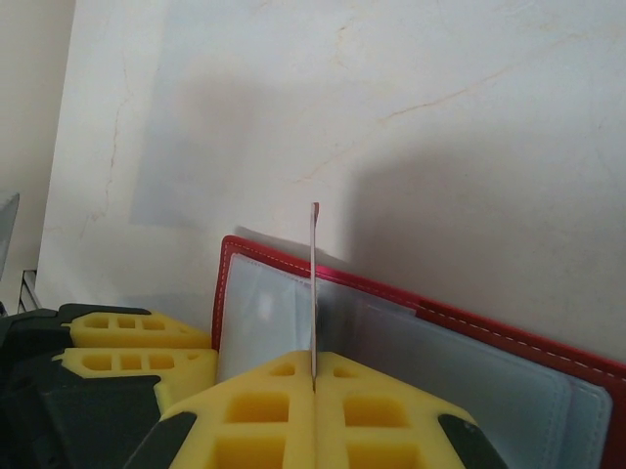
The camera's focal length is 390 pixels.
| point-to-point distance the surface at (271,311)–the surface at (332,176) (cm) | 5.7 |
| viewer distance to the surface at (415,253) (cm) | 11.8 |
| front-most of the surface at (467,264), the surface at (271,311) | surface at (467,264) |
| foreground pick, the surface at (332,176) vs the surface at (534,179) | surface at (534,179) |
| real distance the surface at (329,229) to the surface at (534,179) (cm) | 6.9 |
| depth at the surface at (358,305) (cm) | 12.8 |
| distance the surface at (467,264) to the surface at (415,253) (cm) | 1.6 |
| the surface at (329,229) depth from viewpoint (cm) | 14.3 |
